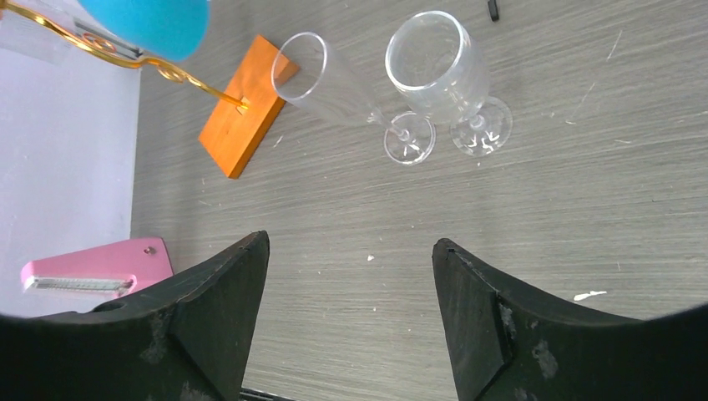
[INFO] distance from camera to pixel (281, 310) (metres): 0.52
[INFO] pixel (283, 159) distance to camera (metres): 0.55
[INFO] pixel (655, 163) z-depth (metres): 0.32
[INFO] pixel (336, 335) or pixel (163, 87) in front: pixel (336, 335)
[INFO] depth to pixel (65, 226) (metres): 0.73
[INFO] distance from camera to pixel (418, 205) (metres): 0.43
